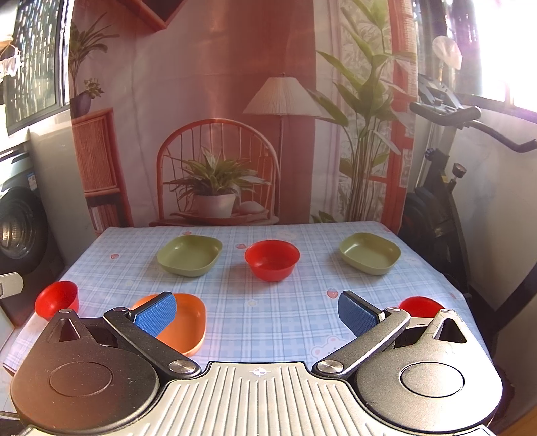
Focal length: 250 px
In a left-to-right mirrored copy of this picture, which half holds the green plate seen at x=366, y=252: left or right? left
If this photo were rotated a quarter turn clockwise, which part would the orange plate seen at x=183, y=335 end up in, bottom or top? top
